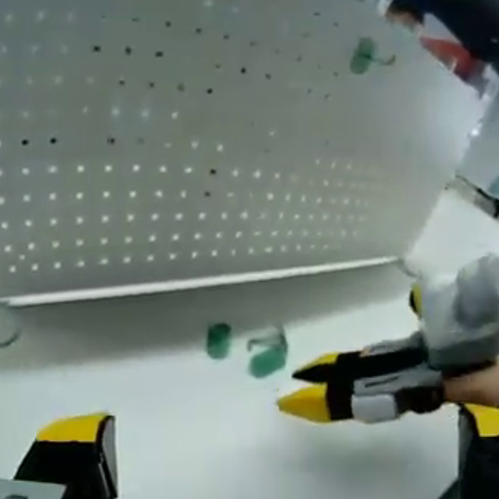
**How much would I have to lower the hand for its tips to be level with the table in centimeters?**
16.2 cm

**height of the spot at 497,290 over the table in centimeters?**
20.6 cm

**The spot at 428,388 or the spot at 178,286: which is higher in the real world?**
the spot at 428,388

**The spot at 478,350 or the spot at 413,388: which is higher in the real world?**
the spot at 478,350

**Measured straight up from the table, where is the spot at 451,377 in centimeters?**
14.1 cm

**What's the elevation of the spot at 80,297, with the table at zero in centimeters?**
0.0 cm

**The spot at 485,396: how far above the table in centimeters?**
14.8 cm

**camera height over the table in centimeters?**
27.0 cm

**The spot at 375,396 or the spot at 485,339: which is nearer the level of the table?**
the spot at 375,396

